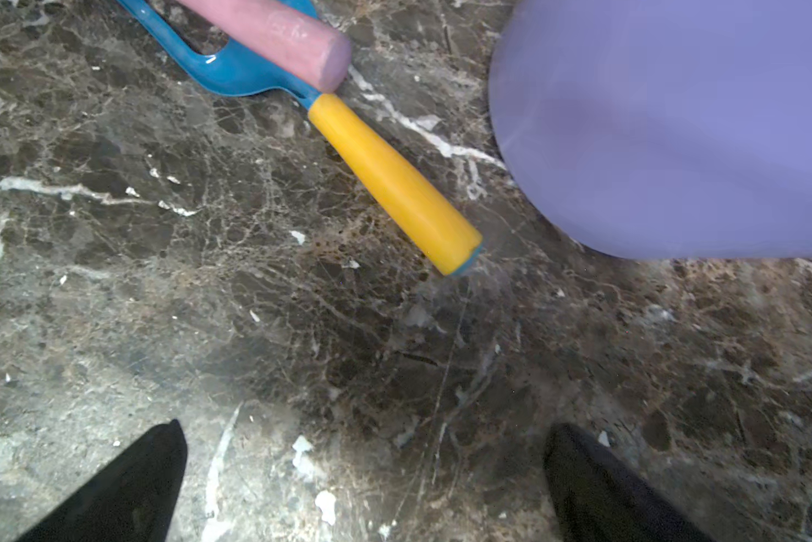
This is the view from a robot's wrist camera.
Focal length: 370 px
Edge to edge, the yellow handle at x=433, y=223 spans 2.2 cm.
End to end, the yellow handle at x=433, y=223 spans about 9.9 cm.
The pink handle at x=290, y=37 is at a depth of 16.0 cm.
